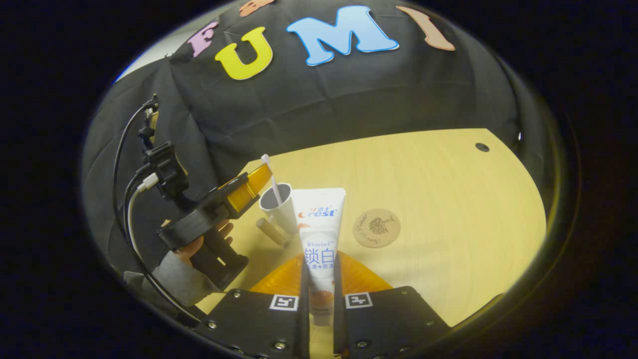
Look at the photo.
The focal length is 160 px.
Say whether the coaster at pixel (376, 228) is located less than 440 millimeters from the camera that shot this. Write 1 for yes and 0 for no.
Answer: 1
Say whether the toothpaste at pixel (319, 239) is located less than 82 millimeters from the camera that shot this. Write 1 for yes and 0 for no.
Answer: 0
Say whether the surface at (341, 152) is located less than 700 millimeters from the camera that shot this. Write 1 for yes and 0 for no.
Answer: 1
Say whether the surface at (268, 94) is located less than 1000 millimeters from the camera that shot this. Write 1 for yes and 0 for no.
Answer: 1
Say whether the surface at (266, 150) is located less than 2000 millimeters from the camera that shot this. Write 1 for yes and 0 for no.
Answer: 1
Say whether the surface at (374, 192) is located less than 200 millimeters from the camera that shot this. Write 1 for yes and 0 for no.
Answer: 0
